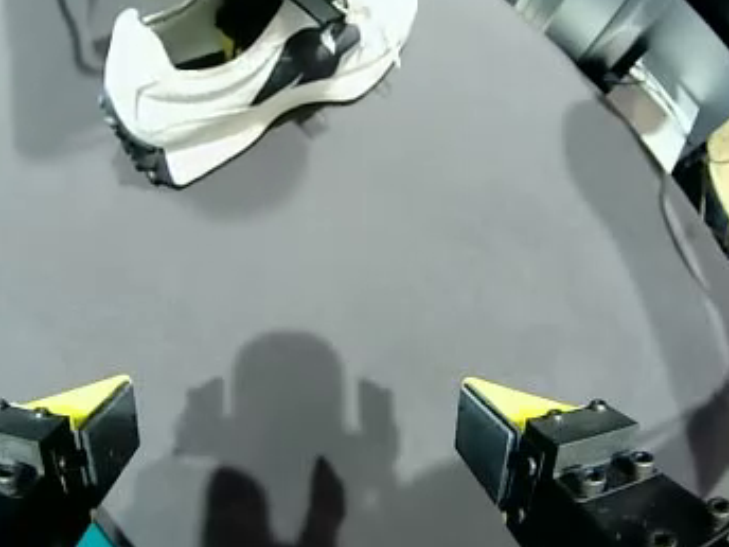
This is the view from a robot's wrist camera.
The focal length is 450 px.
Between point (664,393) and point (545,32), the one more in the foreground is point (664,393).
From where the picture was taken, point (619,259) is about 36.9 centimetres away.
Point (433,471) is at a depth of 28.0 centimetres.
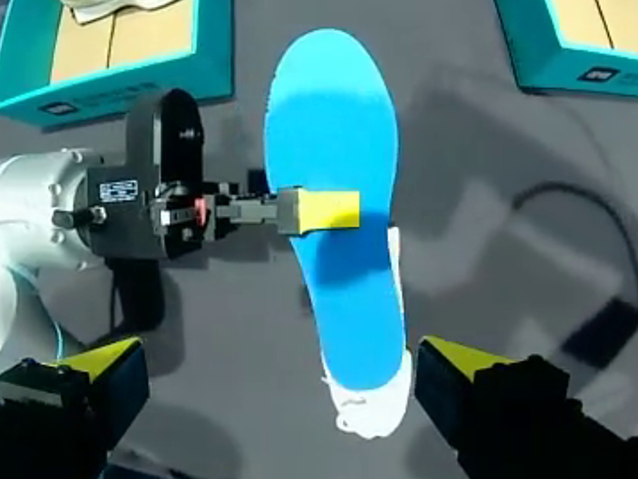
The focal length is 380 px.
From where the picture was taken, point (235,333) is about 50.6 centimetres away.
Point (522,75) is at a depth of 43.5 centimetres.
